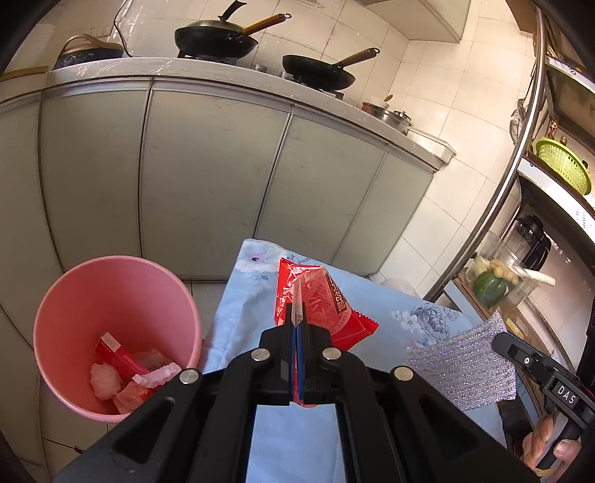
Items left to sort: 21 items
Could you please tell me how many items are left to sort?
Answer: There are 21 items left to sort.
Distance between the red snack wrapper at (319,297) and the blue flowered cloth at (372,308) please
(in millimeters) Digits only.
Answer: 261
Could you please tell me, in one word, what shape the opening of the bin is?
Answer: Round.
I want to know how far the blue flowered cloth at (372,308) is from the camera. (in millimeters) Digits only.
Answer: 364
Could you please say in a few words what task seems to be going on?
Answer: Putting rubbish in a bin.
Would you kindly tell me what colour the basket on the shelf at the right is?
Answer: The basket on the shelf is light green.
